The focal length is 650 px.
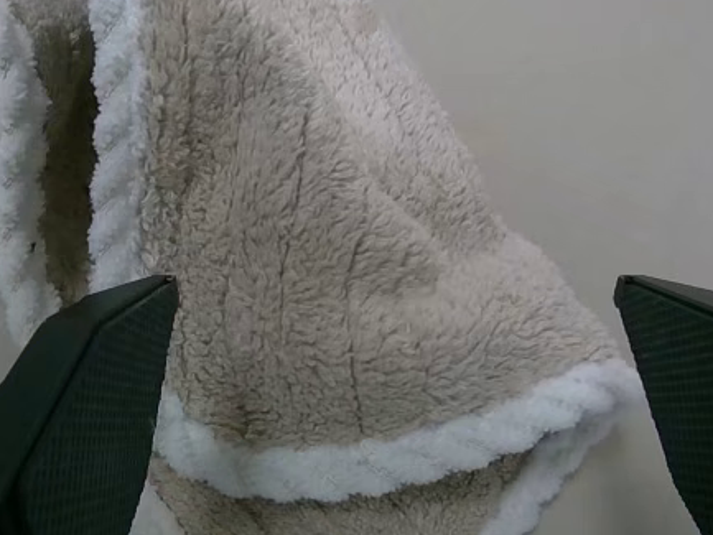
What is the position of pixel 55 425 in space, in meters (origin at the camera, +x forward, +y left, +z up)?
(0.061, 0.029, -0.015)

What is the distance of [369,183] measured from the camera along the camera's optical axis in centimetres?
12.5

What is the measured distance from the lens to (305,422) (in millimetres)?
120

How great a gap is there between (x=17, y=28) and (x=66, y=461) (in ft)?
0.265

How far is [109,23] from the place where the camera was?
104 millimetres

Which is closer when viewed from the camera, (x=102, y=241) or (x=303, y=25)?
(x=102, y=241)

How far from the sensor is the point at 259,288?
0.118 meters

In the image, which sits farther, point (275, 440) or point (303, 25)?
point (303, 25)

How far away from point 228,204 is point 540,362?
69 millimetres

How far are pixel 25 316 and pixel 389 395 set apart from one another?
7.0 centimetres

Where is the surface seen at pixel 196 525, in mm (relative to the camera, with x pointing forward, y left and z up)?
(119, 29, -47)

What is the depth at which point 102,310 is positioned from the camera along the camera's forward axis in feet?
0.252

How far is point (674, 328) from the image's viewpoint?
0.089 metres

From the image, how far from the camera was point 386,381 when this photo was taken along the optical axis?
0.399 ft

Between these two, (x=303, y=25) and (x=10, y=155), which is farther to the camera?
(x=303, y=25)

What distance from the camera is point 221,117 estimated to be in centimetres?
11.5

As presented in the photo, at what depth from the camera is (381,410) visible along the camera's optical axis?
0.400ft

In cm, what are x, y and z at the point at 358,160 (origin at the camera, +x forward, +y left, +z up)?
(12.4, 0.0, 2.1)

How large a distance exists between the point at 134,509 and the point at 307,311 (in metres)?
0.048

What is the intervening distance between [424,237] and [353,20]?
8.2 centimetres

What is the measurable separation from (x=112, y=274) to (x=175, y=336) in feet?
0.048
